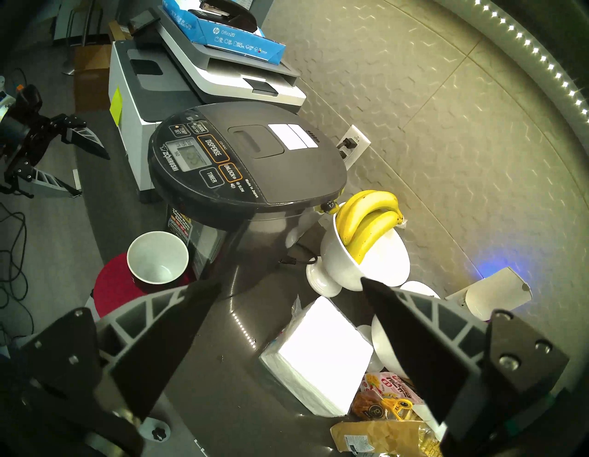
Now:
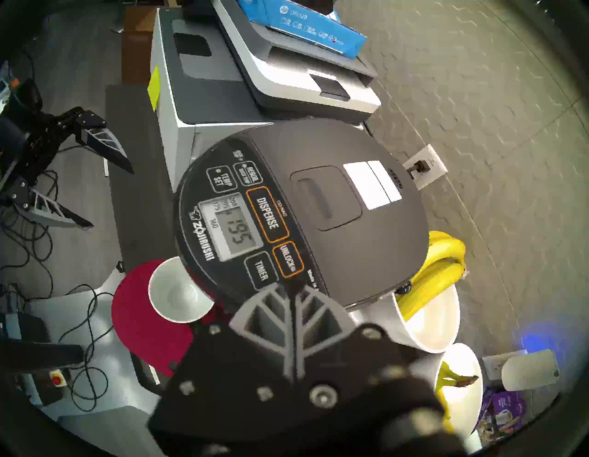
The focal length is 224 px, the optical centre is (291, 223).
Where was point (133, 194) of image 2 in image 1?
[104, 198]
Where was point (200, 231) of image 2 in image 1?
[167, 156]
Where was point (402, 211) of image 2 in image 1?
[318, 153]
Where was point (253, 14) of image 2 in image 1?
[193, 36]
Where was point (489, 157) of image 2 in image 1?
[401, 122]
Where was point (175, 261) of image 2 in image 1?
[148, 236]
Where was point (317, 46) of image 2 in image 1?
[246, 57]
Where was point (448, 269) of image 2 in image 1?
[384, 215]
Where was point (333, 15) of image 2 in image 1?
[258, 32]
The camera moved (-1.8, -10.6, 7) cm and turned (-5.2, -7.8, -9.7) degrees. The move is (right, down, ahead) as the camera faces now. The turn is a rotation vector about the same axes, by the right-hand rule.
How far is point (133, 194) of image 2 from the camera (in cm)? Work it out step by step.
Same point in image 1: (104, 198)
Lens distortion: too large to triangulate
Estimated depth ≈ 43.3 cm
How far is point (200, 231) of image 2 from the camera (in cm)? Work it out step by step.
Same point in image 1: (167, 156)
Lens distortion: small
Corrected for the turn = (167, 156) rotated by (5.2, 7.8, 9.7) degrees = (215, 121)
Parallax in y = 121 - 231 = -110 px
Pixels from centre = 121 - 223 = -102 px
Depth = (focal length × move down - pixels from centre × move ahead) / parallax = (224 × (-10.6) - (-102) × 7) / (-110) = (-2374.4 - (-714)) / (-110) = -1660.4 / (-110) = 15.1 cm
